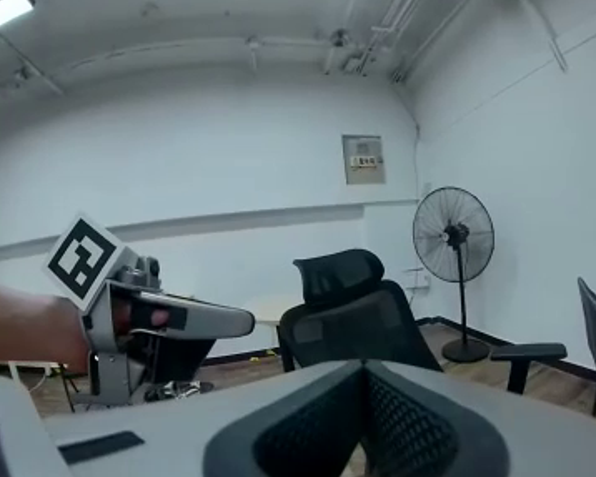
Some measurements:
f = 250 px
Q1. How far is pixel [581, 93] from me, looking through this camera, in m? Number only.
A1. 0.725

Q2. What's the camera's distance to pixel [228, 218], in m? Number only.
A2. 2.513

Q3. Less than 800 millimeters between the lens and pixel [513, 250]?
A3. no

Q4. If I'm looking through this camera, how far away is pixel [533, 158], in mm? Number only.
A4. 1174

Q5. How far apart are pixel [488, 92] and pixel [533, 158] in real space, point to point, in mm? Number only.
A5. 722

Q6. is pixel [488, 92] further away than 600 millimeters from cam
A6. yes

